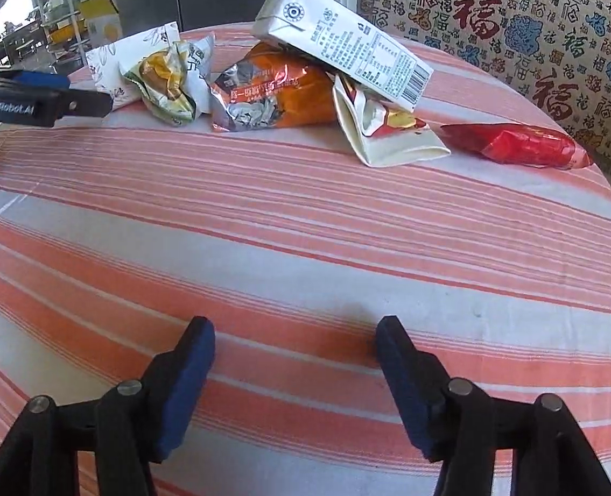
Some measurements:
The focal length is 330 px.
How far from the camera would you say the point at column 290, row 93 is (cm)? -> About 19.7 centimetres
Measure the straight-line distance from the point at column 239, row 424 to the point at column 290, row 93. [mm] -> About 188 millimetres
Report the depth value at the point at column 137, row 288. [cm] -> About 13.7 centimetres
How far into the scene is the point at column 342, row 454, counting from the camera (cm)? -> About 9.9 centimetres
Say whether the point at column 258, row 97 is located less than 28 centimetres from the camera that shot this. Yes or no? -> Yes
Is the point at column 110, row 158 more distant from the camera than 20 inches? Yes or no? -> No
